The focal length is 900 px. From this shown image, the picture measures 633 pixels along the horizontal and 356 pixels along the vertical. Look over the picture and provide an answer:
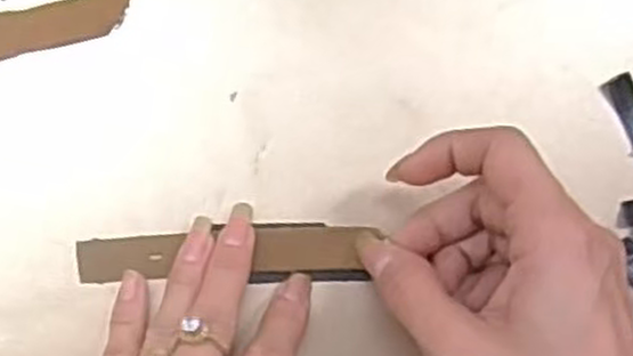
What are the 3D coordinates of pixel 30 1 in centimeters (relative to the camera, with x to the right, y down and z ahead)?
(-10.7, -6.6, 33.3)

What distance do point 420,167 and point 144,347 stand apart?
11.6 centimetres

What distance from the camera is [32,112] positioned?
0.33m

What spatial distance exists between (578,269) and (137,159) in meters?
0.16

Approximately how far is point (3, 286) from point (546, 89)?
0.738 feet

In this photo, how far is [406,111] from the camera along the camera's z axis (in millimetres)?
357

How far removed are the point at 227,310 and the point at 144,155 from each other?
6.9 cm

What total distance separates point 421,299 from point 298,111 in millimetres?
91

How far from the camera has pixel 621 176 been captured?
374mm

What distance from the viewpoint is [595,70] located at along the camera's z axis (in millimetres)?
375

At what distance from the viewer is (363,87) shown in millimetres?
355

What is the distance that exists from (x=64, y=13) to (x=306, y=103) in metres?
0.10

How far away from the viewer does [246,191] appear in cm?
34.1

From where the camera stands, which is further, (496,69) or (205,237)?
(496,69)

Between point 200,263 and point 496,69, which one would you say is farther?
point 496,69

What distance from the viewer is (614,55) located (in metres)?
0.38

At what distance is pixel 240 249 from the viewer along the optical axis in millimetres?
326

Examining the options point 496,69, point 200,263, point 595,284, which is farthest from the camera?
point 496,69

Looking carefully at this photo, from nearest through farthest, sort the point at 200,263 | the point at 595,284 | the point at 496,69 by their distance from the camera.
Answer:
1. the point at 595,284
2. the point at 200,263
3. the point at 496,69

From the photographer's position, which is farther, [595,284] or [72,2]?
[72,2]

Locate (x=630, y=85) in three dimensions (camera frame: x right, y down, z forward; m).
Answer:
(0.125, -0.036, 0.376)

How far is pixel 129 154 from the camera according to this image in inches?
13.14

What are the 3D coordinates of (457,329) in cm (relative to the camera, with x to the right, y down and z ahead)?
(4.5, 4.9, 29.2)
